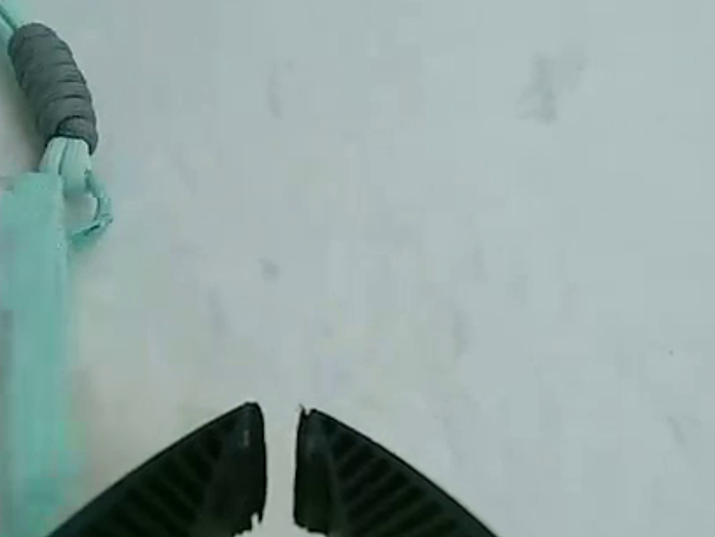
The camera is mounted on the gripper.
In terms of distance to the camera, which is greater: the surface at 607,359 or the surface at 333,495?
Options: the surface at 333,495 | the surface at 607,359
the surface at 607,359
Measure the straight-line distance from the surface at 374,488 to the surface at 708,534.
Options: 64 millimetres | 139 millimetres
139 millimetres
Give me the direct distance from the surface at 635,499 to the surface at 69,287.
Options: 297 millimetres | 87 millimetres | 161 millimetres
161 millimetres
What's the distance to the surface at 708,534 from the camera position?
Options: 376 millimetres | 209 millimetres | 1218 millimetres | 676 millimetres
209 millimetres
